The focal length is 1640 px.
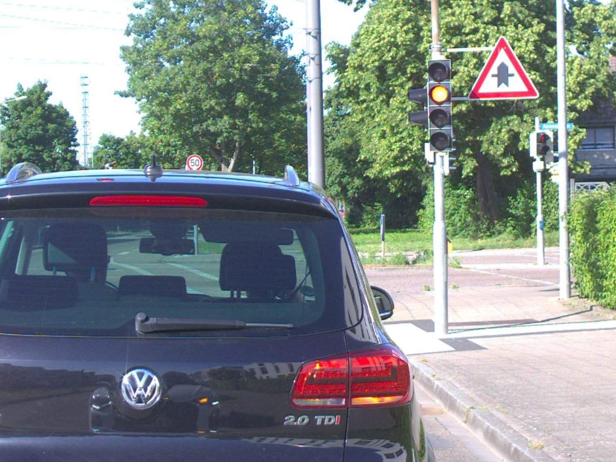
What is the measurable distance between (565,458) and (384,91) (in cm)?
4255

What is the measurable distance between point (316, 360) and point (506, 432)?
21.0ft

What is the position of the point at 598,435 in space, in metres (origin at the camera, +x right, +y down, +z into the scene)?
(1.86, 1.30, 10.64)

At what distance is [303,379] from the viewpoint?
15.3 ft

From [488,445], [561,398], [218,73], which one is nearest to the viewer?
[488,445]

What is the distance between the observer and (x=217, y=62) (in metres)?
65.9

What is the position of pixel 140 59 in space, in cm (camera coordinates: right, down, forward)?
(-714, -727, 6996)

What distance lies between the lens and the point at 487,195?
59.3 m

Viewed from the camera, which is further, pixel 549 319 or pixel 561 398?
pixel 549 319

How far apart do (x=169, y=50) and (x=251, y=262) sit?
209 ft

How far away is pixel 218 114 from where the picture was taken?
69.4m

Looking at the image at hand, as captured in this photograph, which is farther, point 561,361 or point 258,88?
point 258,88

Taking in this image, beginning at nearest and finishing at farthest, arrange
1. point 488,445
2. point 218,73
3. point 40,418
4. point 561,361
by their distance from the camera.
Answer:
1. point 40,418
2. point 488,445
3. point 561,361
4. point 218,73

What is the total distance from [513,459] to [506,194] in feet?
138

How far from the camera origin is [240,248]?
4810 mm

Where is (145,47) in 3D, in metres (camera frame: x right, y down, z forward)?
(-6.79, -7.63, 68.58)

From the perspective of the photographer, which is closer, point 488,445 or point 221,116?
point 488,445

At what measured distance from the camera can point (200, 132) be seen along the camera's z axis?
2677 inches

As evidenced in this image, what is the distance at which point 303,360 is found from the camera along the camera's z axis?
4.70m

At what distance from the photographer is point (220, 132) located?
69182 mm

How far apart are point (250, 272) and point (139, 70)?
216ft

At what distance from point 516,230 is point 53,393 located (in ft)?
158

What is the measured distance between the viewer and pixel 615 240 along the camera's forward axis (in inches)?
843
